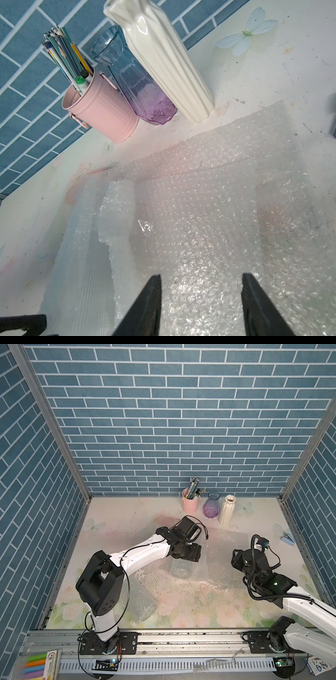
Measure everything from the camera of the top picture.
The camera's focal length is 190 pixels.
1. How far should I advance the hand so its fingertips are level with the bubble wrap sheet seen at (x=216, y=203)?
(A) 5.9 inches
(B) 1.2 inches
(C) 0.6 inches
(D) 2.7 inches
A
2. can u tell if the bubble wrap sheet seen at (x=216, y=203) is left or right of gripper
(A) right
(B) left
A
